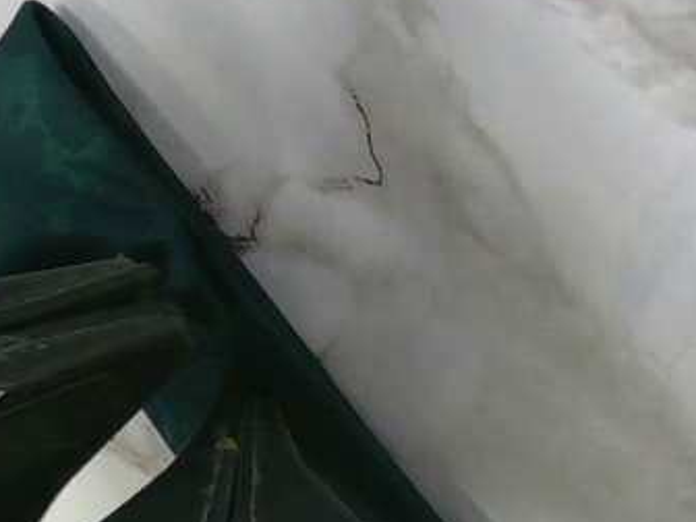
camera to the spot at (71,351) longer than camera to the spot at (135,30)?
no
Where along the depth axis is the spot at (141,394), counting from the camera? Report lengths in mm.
114 millimeters
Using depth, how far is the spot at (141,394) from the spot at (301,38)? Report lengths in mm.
57 millimeters
